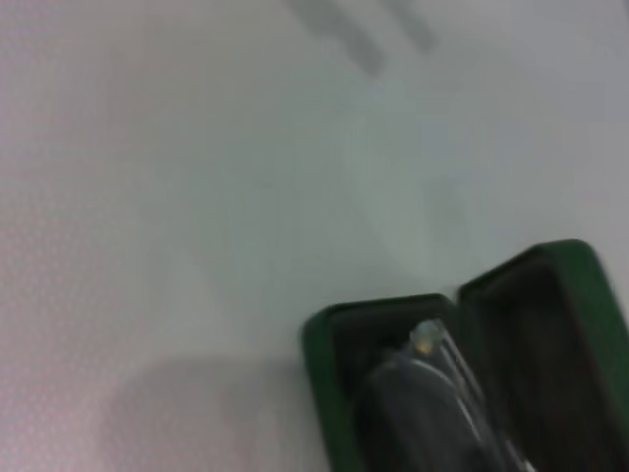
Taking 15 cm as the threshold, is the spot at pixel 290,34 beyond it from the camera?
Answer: yes
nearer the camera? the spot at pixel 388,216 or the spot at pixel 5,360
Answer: spot at pixel 5,360
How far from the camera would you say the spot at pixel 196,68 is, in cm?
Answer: 25.0
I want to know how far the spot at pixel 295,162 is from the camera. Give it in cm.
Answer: 26.1
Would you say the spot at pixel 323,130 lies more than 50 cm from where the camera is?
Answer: no
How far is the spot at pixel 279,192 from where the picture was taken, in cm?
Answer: 25.0
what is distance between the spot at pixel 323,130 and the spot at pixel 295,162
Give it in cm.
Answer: 2.7
